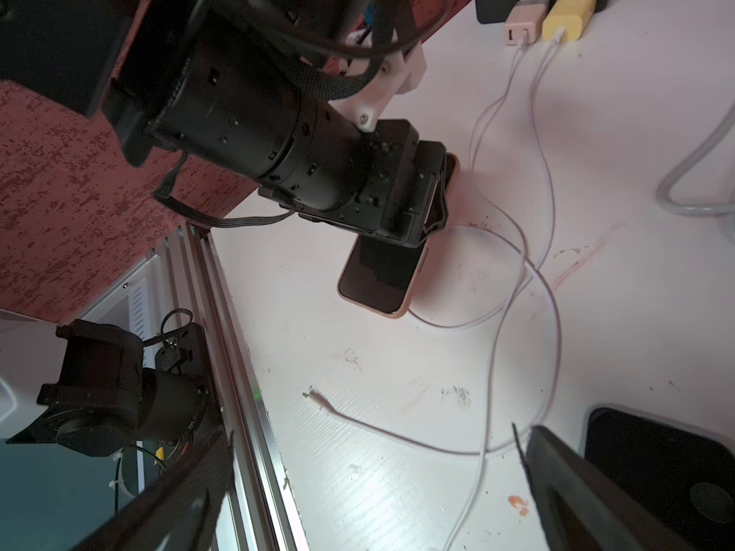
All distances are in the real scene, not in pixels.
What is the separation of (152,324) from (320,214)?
38.6 cm

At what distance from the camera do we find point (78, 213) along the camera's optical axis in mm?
459

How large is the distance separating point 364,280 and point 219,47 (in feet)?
0.606

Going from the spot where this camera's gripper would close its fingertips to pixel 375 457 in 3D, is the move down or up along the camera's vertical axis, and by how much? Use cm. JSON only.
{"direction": "down", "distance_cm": 9.3}

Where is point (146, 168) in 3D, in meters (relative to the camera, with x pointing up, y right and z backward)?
(0.150, -0.330, -0.466)

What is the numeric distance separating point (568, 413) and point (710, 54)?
13.62 inches

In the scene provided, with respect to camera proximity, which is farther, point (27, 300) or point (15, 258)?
point (27, 300)

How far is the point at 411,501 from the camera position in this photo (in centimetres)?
23.8

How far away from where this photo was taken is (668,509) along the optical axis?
0.572 ft

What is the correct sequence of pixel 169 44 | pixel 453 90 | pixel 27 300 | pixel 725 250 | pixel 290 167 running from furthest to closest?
pixel 27 300
pixel 453 90
pixel 725 250
pixel 290 167
pixel 169 44

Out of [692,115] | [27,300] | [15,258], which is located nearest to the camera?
[692,115]

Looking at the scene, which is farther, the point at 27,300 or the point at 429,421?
the point at 27,300

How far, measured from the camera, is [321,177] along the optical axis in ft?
0.551

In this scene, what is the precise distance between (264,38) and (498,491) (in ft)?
0.926

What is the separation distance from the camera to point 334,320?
333mm

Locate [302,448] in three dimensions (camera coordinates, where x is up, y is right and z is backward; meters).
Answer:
(-0.149, -0.059, -0.290)

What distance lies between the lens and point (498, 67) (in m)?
0.390

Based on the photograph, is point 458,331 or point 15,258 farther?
point 15,258

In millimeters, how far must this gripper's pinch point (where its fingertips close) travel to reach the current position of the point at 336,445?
207

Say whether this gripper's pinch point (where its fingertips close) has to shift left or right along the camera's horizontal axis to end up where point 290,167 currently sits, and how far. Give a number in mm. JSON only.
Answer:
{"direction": "left", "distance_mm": 40}

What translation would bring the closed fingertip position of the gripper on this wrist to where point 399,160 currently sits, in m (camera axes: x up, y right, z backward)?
(0.112, 0.017, -0.084)

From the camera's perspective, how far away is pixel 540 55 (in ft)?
1.207

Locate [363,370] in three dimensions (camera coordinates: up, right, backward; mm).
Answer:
(-84, -3, -296)

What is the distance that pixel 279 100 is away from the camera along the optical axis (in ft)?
0.442

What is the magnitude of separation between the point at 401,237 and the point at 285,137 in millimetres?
85

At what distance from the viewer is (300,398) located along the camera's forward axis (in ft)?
1.027

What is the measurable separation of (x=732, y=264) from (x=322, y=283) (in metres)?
0.346
